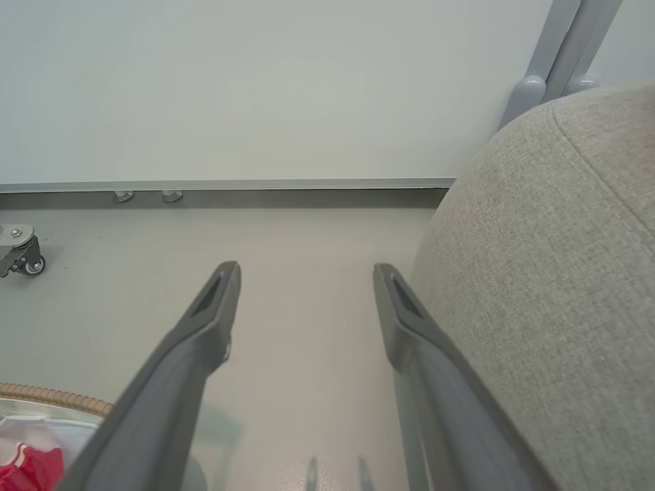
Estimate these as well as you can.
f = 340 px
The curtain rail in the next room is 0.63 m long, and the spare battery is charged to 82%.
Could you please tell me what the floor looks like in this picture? It is a smooth, pale grey floor with a slight shine.
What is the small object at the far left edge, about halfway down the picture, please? It is a small caster wheel with a dark tyre and a metal mount.
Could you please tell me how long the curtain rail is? 0.63 m
Which is the far one, the spot at pixel (377, 458) or the spot at pixel (32, 109)? Tell me briefly. The spot at pixel (32, 109) is further.
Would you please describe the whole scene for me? Two dark grey gripper fingers reach out over a smooth, pale floor towards a large white panel. A rounded, light grey fabric-covered object fills the right side, with grey posts behind it. At the left are a small caster wheel and, in the lower corner, part of a round-edged container holding something red and white.
How far into the scene is the grey sofa seat located at (595, 286), counting from the camera, in centimetres? Tell me briefly. Depth: 13.5 centimetres.
Assess if the spot at pixel (437, 239) is at a larger distance from the camera than the spot at pixel (144, 161). (Y/N) N.
